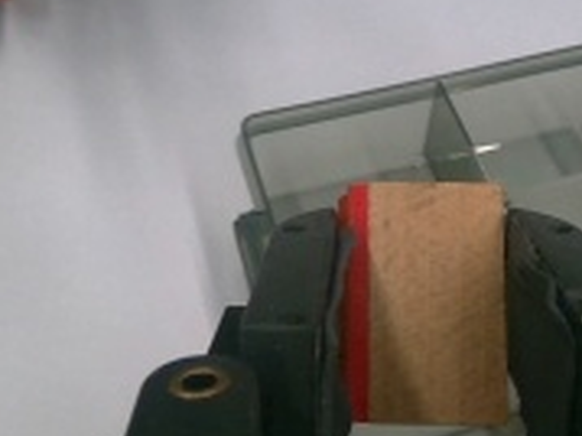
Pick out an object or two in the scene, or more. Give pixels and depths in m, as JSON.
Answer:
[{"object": "block", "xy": [430, 304], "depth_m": 0.089}]

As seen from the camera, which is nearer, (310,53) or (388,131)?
(388,131)

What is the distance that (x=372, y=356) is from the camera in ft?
0.294

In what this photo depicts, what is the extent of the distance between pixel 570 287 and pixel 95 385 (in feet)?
0.562

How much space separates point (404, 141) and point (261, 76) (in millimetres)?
72

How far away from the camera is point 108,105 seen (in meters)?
0.275

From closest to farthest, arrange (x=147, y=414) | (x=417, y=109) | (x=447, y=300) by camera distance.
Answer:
(x=147, y=414)
(x=447, y=300)
(x=417, y=109)

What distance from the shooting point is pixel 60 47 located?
29.2 centimetres

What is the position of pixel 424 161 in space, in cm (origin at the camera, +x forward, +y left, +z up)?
(24.9, -4.8, 2.0)

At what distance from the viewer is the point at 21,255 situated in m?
0.241

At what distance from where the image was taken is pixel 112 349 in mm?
222

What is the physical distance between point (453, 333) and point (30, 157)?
210 millimetres

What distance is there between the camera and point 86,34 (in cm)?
29.5

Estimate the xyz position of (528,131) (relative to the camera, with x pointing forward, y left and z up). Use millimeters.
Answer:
(254, -88, 32)

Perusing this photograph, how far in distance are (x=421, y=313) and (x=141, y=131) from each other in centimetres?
19.7

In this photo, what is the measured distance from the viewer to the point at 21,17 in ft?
0.990

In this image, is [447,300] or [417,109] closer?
[447,300]

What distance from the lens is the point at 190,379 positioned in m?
0.070
